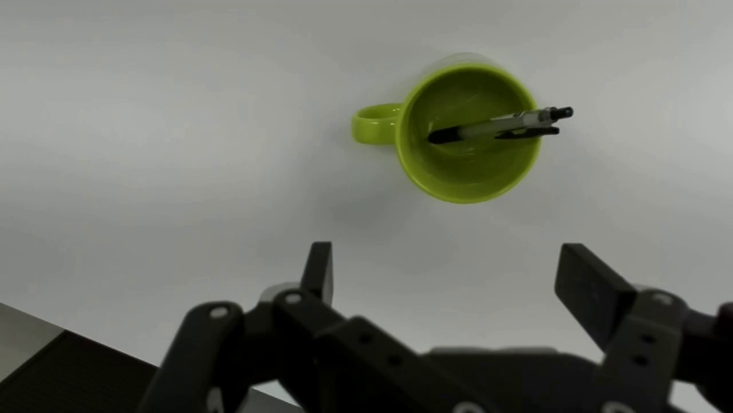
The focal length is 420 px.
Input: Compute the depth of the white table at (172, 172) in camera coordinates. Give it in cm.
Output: 41.3 centimeters
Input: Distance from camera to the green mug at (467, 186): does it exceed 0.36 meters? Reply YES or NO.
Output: NO
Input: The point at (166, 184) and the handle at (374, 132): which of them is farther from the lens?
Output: the point at (166, 184)
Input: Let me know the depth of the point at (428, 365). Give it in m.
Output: 0.082 meters
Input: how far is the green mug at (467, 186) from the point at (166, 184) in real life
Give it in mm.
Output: 304 millimeters
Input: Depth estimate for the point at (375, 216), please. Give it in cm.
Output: 39.4 centimeters
